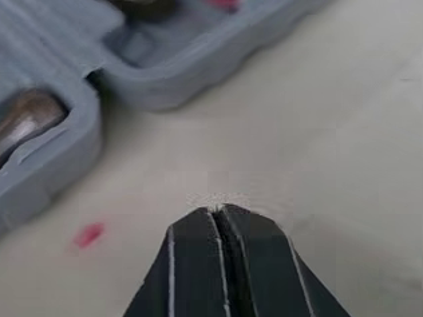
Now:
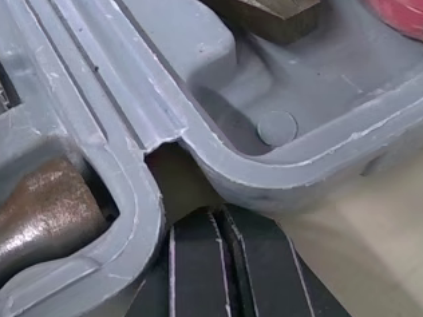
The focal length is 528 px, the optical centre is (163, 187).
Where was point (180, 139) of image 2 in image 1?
[101, 68]
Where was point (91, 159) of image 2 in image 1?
[52, 84]
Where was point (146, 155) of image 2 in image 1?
[83, 78]
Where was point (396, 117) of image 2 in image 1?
[217, 37]
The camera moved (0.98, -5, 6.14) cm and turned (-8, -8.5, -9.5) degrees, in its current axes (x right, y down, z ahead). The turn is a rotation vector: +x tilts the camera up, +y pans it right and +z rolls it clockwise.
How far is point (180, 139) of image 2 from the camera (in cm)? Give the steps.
Match in image 1: (101, 68)
Lens distortion: small
With the camera's turn undone = (101, 68) rotated by (8, 8.5, 9.5) degrees = (206, -14)
Disparity in y = -14 - 139 = -153 px
Pixels from centre = -14 - 187 = -201 px
Depth = (focal length * move down - pixels from centre * move ahead) / disparity = (528 * (-5) - (-201) * 6.14) / (-153) = (-2640 - (-1234.14)) / (-153) = -1405.86 / (-153) = 9.2 cm
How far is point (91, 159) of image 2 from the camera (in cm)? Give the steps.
Match in image 1: (52, 84)
Lens distortion: small
With the camera's turn undone = (52, 84) rotated by (8, 8.5, 9.5) degrees = (154, -3)
Disparity in y = -3 - 159 = -162 px
Pixels from centre = -3 - 187 = -190 px
Depth = (focal length * move down - pixels from centre * move ahead) / disparity = (528 * (-5) - (-190) * 6.14) / (-162) = (-2640 - (-1166.6)) / (-162) = -1473.4 / (-162) = 9.1 cm
